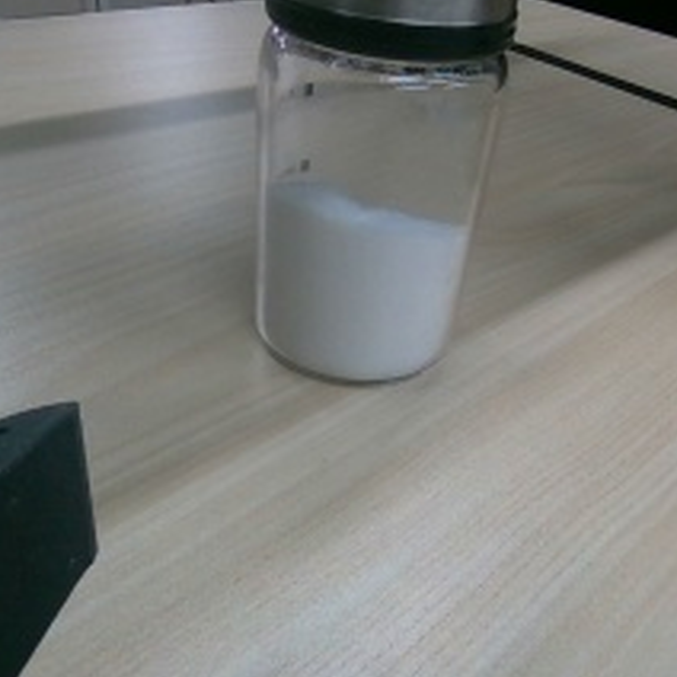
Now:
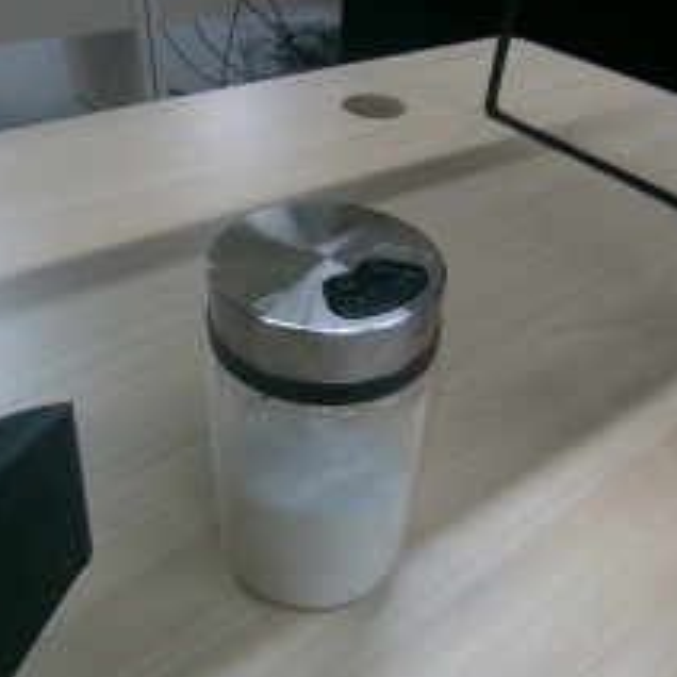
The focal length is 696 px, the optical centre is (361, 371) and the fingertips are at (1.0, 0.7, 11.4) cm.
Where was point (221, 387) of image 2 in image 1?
[275, 80]
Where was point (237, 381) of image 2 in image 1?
[302, 50]
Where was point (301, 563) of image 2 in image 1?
[354, 308]
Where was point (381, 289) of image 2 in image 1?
out of view
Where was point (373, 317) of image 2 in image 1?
out of view
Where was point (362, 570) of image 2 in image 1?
[418, 326]
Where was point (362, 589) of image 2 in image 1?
[416, 357]
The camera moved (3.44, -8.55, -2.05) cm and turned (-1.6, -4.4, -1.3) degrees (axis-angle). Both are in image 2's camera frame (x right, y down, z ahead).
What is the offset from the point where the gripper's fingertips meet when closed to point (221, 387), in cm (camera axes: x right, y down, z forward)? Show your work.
Match in image 1: (275, 80)
Lens distortion: small
Without the rotation = (275, 80) rotated by (1.6, 4.4, 1.3) degrees = (335, 57)
Shift in y = 57 - 387 = -330 px
Pixels from centre = 57 - 371 = -314 px
Depth = (focal length * move down - pixels from centre * move ahead) / shift = (696 * (-8.55) - (-314) * (-2.05)) / (-330) = (-5950.8 - 643.7) / (-330) = -6594.5 / (-330) = 20.0 cm
Right of the camera = (x - centre x) * depth / focal length = (221 - 361) * 20.0 / 696 = -4.0 cm
Down from the camera = (y - centre y) * depth / focal length = (387 - 371) * 20.0 / 696 = 0.5 cm
Offset = (right, down, depth) - fingertips = (-4.0, 0.5, 20.0) - (1.0, 0.7, 11.4) = (-5.0, -0.2, 8.6) cm
If I closed now, would that point be between the fingertips? no
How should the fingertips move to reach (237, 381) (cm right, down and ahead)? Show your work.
Match in image 1: (302, 50)
Lens distortion: small
Without the rotation = (302, 50) rotated by (1.6, 4.4, 1.3) degrees = (363, 27)
Shift in y = 27 - 381 = -354 px
Pixels from centre = 27 - 371 = -344 px
Depth = (focal length * move down - pixels from centre * move ahead) / shift = (696 * (-8.55) - (-344) * (-2.05)) / (-354) = (-5950.8 - 705.2) / (-354) = -6656 / (-354) = 18.8 cm
Right of the camera = (x - centre x) * depth / focal length = (237 - 361) * 18.8 / 696 = -3.3 cm
Down from the camera = (y - centre y) * depth / focal length = (381 - 371) * 18.8 / 696 = 0.3 cm
Offset = (right, down, depth) - fingertips = (-3.3, 0.3, 18.8) - (1.0, 0.7, 11.4) = (-4.3, -0.4, 7.4) cm
If I closed now, would that point be between the fingertips? no
